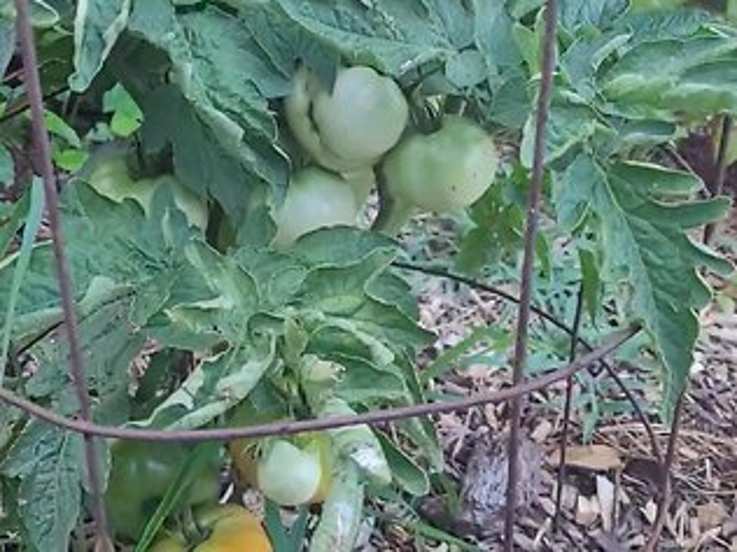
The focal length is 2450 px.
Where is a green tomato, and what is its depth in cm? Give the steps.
Location: (346, 117)
Edges: (285, 112), (406, 119)
Size in pixels = sqrt((406 - 285)^2 + (119 - 112)^2) = 121 px
Physical size ≈ 6.7 cm
Distance from the camera = focal length * physical size / size in pixels = 2450 * 6.7 / 121 = 135.7 cm
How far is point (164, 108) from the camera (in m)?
1.33
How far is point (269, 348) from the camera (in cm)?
130.6
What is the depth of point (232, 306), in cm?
130.6
